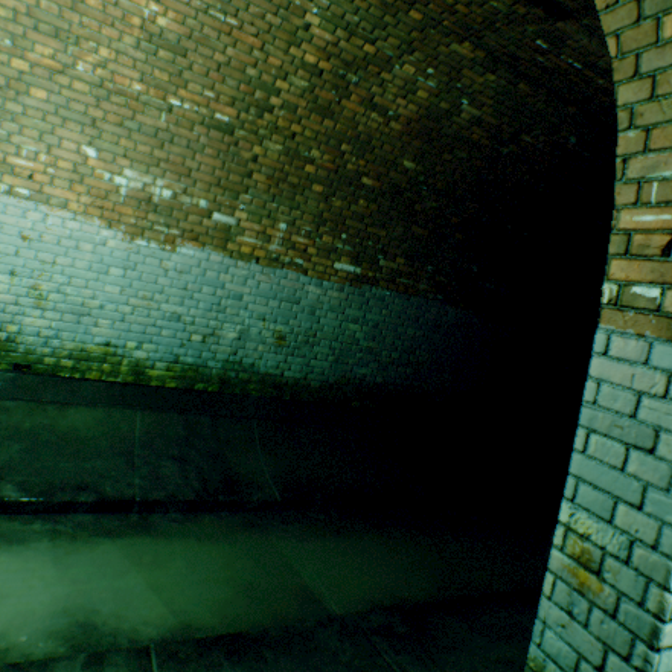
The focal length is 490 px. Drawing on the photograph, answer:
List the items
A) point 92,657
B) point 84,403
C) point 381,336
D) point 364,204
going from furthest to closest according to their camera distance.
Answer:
1. point 381,336
2. point 364,204
3. point 84,403
4. point 92,657

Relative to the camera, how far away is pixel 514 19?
12.5 ft

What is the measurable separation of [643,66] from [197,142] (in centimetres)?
450

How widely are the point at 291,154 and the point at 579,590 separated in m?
4.99

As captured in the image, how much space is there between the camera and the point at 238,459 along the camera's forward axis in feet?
17.7

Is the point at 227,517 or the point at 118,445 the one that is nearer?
the point at 227,517

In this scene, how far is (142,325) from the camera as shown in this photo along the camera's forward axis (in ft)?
17.9

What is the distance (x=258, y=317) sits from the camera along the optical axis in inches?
234

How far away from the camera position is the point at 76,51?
4467mm

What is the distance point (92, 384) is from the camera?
528 cm

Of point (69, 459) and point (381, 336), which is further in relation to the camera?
point (381, 336)

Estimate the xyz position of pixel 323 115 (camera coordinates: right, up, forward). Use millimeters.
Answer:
(-116, 2447, 5260)

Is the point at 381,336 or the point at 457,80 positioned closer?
the point at 457,80

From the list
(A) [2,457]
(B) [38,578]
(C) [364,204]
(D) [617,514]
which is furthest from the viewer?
(C) [364,204]

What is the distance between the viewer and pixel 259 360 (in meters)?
6.06

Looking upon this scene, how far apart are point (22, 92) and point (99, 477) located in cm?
353

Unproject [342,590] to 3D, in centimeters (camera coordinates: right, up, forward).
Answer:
(7, -191, 382)

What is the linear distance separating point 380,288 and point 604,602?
5.14m

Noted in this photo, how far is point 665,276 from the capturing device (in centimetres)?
154

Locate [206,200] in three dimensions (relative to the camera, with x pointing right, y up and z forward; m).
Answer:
(-1.40, 1.51, 5.41)

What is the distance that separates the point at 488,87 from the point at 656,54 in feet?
12.8

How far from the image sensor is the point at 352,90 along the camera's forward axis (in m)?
5.07

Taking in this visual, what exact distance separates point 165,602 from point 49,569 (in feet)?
2.64
